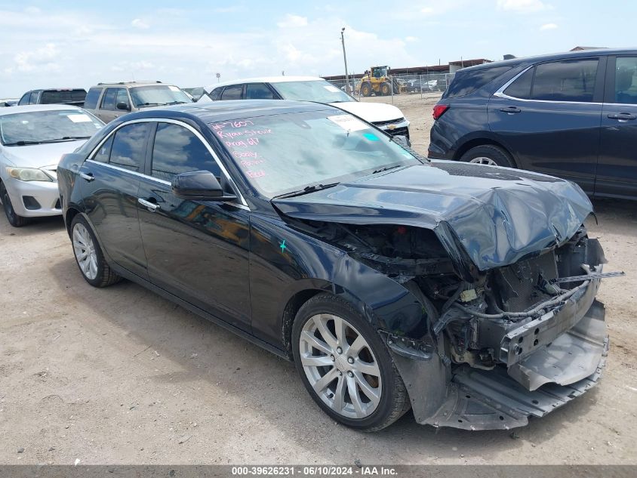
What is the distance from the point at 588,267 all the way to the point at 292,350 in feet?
6.54

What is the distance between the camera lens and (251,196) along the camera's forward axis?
11.3ft

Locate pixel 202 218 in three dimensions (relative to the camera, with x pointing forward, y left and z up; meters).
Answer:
(3.72, 0.80, 0.14)

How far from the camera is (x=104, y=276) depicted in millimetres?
5319

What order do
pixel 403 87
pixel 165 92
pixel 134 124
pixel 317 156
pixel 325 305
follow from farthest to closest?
1. pixel 403 87
2. pixel 165 92
3. pixel 134 124
4. pixel 317 156
5. pixel 325 305

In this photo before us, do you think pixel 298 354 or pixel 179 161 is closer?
pixel 298 354

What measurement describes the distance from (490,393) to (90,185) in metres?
3.93

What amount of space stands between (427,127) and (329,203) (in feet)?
46.8

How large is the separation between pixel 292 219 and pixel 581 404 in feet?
6.55

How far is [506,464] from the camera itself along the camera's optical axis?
2714 millimetres

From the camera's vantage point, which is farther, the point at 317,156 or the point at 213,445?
the point at 317,156

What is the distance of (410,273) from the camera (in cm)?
282

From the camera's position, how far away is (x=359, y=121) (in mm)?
4645

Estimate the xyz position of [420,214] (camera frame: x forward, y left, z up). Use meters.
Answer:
(2.78, -0.52, 0.12)

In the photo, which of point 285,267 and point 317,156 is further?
point 317,156

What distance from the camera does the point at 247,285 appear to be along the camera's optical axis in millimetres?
3466

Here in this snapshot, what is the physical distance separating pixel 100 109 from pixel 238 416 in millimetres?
13161

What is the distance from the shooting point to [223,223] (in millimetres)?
3562

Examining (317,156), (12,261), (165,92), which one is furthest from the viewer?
(165,92)

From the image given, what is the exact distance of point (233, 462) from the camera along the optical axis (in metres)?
2.91

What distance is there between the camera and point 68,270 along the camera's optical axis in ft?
20.2

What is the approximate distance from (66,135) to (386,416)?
7789mm

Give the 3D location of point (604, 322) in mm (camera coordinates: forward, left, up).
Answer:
(3568, -1893, -554)
